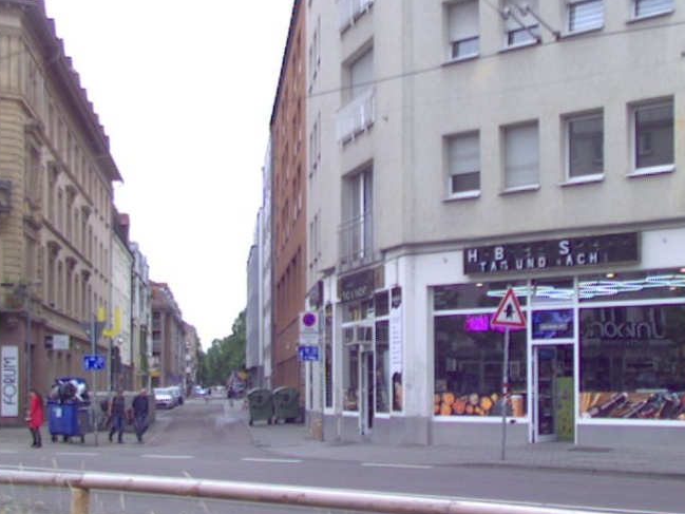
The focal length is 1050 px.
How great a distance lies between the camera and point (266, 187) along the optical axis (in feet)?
237

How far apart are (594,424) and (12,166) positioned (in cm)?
2578

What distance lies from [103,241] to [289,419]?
31.9 m

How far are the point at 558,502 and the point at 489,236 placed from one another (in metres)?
9.92

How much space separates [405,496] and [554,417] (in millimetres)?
12279

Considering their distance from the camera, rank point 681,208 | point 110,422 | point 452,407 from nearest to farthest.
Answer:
point 681,208
point 452,407
point 110,422

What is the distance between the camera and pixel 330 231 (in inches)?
1141

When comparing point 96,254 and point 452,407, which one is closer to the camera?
point 452,407

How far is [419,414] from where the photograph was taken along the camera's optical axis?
23682mm

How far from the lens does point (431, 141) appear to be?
24.2 meters

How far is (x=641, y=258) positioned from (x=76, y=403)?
691 inches

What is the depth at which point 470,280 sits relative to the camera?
2321 centimetres

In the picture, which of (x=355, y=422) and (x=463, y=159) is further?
(x=355, y=422)

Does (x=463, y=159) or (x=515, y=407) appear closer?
(x=515, y=407)

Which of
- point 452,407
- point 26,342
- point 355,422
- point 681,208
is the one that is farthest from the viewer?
point 26,342

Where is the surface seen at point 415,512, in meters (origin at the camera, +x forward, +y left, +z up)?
(12.56, -0.88, -3.01)

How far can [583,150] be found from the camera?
2349 cm

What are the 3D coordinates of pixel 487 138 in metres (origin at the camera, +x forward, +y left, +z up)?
(23.27, -3.14, 2.46)

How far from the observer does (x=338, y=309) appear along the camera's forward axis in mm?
28773

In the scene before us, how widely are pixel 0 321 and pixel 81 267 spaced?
19674mm

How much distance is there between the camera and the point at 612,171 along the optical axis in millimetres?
21358

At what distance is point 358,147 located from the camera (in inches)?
1063

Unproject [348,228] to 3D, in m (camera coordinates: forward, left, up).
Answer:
(28.26, -0.16, 0.72)
